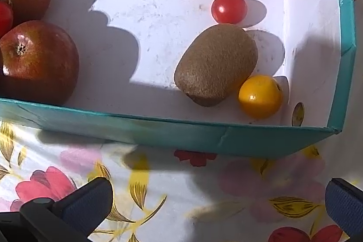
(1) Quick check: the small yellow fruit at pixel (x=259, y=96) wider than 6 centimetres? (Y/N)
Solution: N
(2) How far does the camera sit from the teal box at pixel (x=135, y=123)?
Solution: 15.5 centimetres
